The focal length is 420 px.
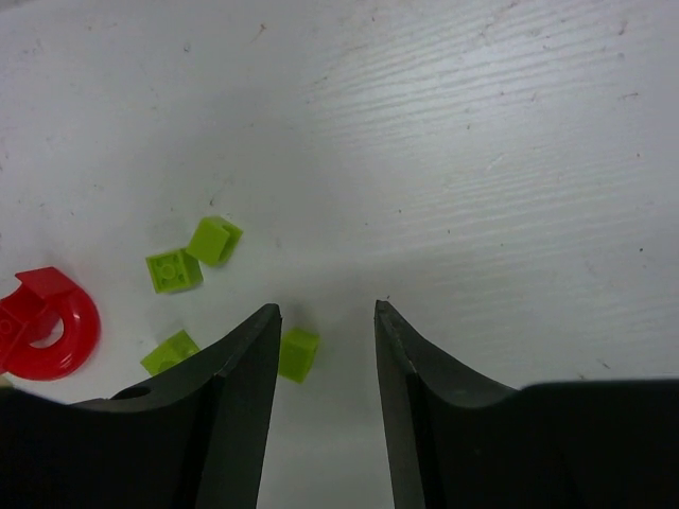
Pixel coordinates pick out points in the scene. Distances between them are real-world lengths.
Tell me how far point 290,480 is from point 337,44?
190mm

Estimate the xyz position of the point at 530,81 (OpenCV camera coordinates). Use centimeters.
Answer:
(7.1, -6.6, 15.5)

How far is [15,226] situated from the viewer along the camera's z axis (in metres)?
0.193

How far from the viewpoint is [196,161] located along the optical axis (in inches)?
6.96

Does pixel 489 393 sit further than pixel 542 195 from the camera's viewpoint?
No

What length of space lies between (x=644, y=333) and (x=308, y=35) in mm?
176

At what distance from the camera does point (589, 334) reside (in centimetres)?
16.5

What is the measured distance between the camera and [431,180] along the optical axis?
6.50 inches

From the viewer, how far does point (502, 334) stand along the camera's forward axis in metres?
0.170

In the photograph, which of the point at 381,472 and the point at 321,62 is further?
the point at 381,472

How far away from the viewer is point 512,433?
3.7 centimetres

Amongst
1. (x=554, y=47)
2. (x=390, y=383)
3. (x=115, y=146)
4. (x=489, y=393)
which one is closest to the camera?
(x=489, y=393)

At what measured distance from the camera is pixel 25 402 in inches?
1.37

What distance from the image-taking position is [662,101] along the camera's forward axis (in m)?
0.150

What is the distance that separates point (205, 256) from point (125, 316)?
0.194 feet

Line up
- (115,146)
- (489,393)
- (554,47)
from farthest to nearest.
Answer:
1. (115,146)
2. (554,47)
3. (489,393)

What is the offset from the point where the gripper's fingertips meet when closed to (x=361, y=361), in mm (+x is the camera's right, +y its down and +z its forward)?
(14, 25, 30)

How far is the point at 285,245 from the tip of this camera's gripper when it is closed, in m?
0.041

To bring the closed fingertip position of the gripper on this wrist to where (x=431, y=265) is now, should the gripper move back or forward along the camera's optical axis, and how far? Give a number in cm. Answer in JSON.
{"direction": "forward", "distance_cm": 2.1}

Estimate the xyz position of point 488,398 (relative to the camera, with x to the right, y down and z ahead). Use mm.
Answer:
(23, 22, 66)

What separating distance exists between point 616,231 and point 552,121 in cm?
4.9

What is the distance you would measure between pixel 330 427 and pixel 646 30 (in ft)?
0.647

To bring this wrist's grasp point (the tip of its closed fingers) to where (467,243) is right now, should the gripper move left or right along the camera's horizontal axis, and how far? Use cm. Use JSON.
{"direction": "right", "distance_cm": 5.5}

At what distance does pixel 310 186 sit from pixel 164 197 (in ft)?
0.212

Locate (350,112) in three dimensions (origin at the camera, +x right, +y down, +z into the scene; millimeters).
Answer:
(4, -57, 166)

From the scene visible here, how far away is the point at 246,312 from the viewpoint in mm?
183

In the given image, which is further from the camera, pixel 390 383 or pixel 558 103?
pixel 558 103
